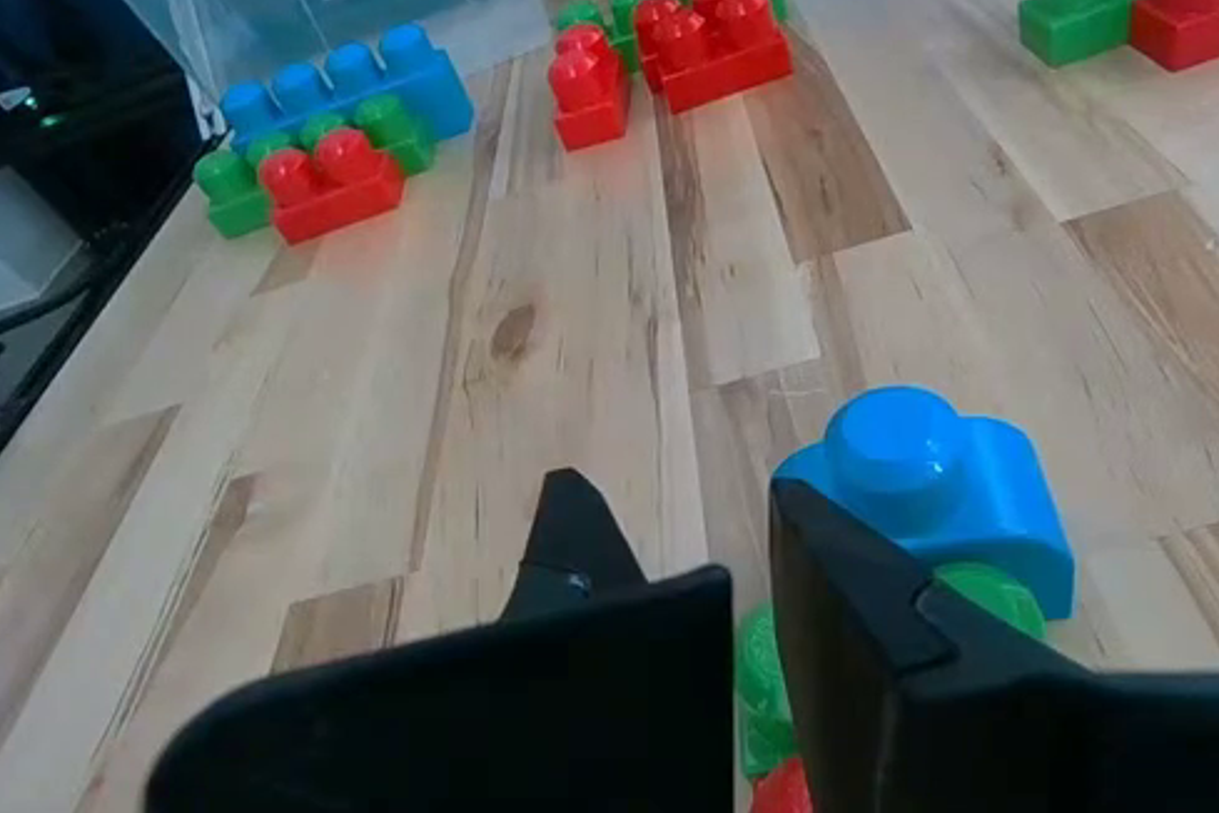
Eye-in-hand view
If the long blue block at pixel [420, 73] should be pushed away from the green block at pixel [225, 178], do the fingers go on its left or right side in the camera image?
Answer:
left
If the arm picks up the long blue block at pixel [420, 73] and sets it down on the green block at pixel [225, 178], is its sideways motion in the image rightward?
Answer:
no
